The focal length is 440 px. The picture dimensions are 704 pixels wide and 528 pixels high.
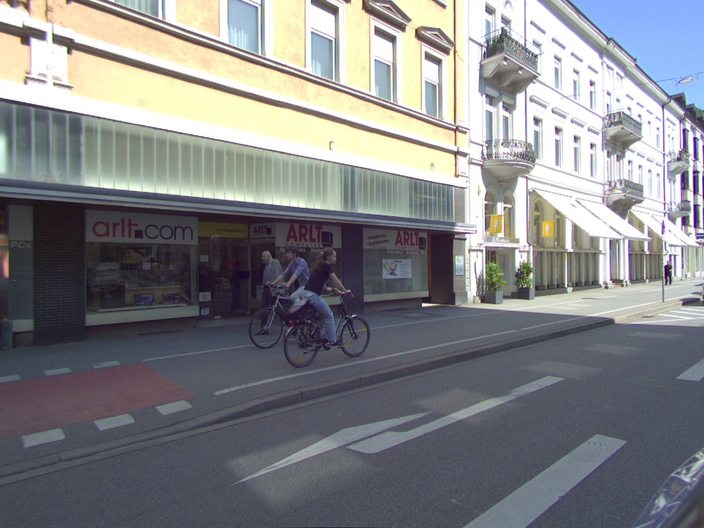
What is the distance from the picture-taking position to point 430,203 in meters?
15.3

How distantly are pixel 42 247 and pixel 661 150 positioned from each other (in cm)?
4198

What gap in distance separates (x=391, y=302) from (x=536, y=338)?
17.9 feet

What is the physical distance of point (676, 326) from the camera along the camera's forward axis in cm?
1149

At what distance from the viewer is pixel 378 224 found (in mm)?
12213

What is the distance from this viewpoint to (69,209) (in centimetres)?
794

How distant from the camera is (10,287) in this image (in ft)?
24.1

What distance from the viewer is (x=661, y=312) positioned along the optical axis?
15062mm

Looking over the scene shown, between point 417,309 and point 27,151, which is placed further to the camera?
point 417,309

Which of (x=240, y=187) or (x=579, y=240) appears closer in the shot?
(x=240, y=187)

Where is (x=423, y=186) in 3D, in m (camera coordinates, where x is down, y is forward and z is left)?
(-2.54, 14.97, -2.42)

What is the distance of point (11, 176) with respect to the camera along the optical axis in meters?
7.32

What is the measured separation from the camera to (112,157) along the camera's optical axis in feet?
30.2

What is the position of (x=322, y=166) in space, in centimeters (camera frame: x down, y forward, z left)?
(-260, 1212, 82)

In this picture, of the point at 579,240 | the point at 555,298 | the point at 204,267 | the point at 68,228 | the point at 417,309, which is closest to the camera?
the point at 68,228

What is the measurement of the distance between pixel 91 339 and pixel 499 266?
1419 cm

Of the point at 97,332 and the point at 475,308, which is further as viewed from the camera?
the point at 475,308

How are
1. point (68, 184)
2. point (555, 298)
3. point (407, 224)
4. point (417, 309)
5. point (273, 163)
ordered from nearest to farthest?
1. point (68, 184)
2. point (273, 163)
3. point (407, 224)
4. point (417, 309)
5. point (555, 298)

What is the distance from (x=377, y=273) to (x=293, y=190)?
3.58m

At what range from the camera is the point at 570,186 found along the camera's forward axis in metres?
23.8

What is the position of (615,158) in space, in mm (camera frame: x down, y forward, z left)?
(-6486, 28494, -16811)

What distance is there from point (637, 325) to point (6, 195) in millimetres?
14115

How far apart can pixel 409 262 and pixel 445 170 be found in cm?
399
